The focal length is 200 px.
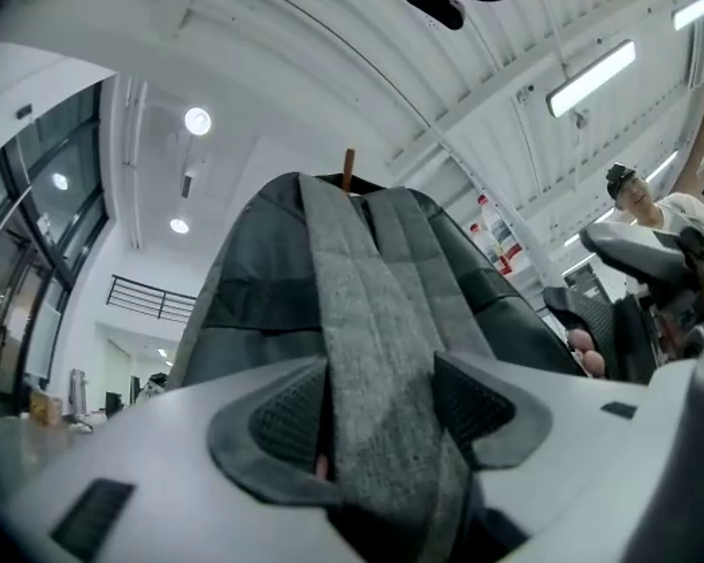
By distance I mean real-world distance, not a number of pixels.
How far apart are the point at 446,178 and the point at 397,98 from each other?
820mm

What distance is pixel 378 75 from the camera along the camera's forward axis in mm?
902

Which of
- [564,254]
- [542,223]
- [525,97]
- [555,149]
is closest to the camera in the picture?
[525,97]

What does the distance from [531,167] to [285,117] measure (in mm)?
2436

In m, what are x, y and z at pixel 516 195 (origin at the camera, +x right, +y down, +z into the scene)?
(2.005, -1.041, 1.862)

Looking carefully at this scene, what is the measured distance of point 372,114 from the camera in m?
1.141

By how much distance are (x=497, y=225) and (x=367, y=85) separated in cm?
129.9

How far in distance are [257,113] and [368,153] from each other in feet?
2.810

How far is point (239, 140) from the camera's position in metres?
1.112

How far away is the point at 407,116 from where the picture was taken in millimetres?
1149

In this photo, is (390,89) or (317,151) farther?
(317,151)

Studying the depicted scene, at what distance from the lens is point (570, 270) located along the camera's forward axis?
270.9 cm

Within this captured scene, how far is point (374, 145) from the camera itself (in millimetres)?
1355

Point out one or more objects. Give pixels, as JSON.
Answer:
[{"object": "light grey shoulder strap", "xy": [370, 363]}]

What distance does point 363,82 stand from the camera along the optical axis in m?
0.940

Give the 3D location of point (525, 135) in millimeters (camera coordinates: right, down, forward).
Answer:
(1576, -1348, 1170)

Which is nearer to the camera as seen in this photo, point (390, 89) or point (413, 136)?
point (390, 89)

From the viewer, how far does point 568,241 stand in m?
2.426
